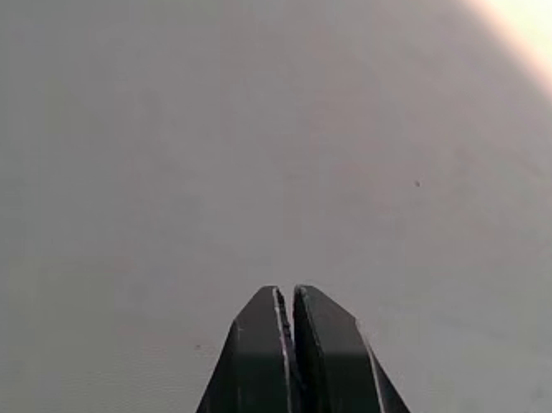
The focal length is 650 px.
[request] Where along the depth axis is the point at (399, 250), counting from the camera? Give it in cm. Digits only.
[reply] 25.9
[request] Between the point at (270, 403) and the point at (133, 208), which is nearer the lens?
[reply] point at (270, 403)
[request] How far into the scene is the point at (17, 377), counting from the camera? Give it in cm. Digits only.
[reply] 16.6
